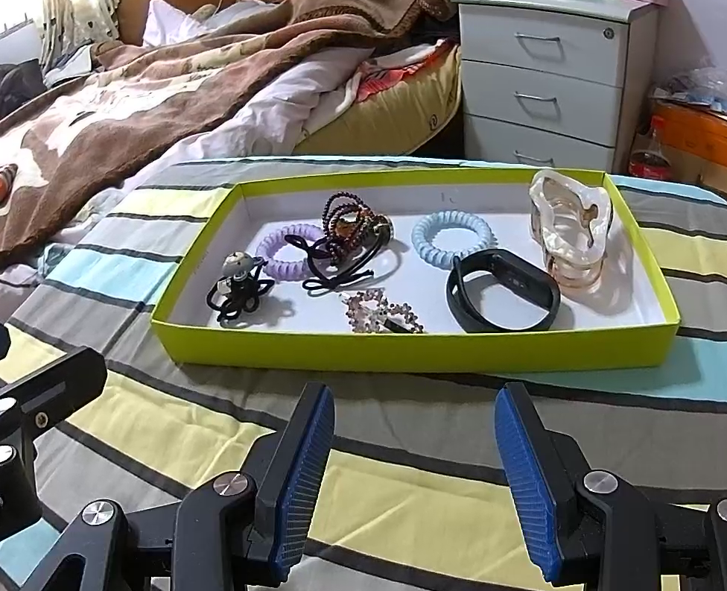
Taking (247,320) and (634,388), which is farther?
(247,320)

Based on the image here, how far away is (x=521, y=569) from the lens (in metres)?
0.15

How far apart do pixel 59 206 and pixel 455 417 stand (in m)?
0.64

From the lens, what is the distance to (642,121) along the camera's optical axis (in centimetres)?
95.1

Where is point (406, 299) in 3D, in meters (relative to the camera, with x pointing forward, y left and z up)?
(0.263, -0.025, -0.003)

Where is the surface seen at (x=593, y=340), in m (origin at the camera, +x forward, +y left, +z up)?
(0.192, -0.105, -0.021)

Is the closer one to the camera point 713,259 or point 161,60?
point 713,259

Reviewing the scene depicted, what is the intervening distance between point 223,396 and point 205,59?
1170mm

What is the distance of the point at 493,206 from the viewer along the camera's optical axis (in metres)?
0.31

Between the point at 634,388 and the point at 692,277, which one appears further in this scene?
the point at 692,277

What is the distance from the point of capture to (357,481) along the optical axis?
0.623 ft

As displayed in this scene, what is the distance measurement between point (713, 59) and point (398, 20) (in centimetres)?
87.4

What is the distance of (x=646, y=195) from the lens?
12.25 inches

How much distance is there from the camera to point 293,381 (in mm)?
235

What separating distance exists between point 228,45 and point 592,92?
3.044 feet

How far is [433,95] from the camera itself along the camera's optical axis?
0.97 meters

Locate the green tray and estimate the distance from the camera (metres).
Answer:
(414,351), 0.212 metres

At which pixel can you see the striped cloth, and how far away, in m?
[414, 496], 0.180 m

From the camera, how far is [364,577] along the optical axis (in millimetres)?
157
